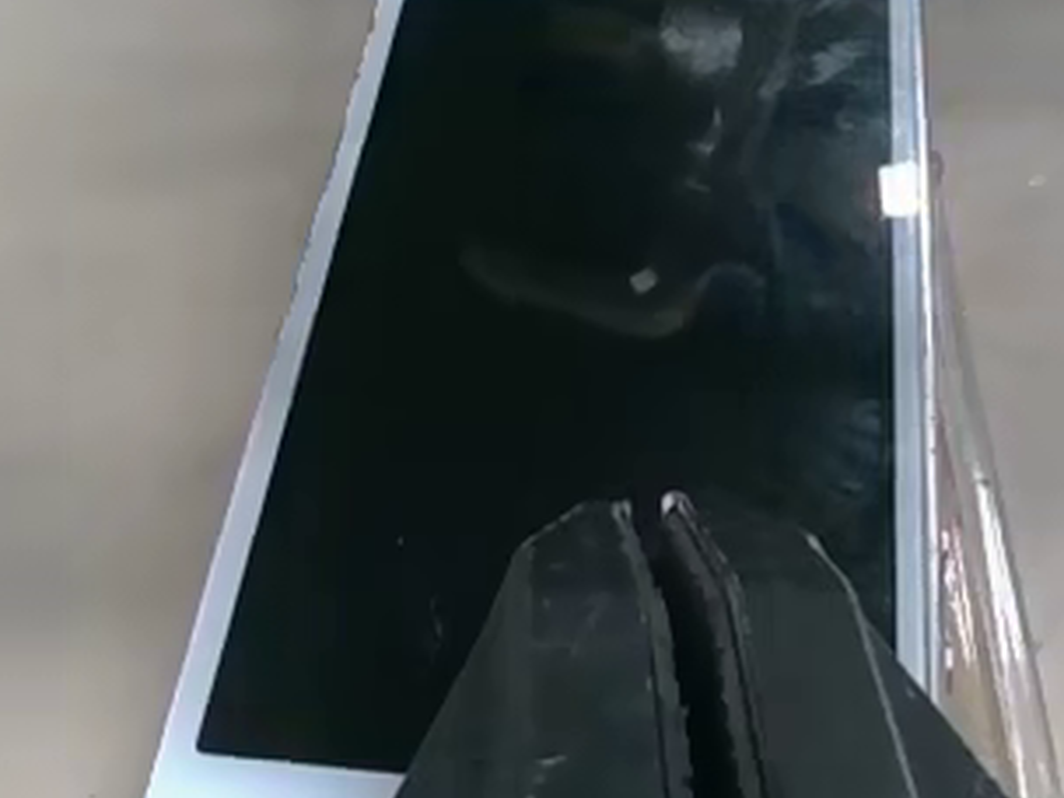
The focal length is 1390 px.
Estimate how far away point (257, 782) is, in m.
0.101
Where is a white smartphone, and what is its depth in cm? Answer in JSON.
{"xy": [621, 250], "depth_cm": 12.7}
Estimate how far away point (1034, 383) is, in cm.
12.6
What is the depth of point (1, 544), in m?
0.125
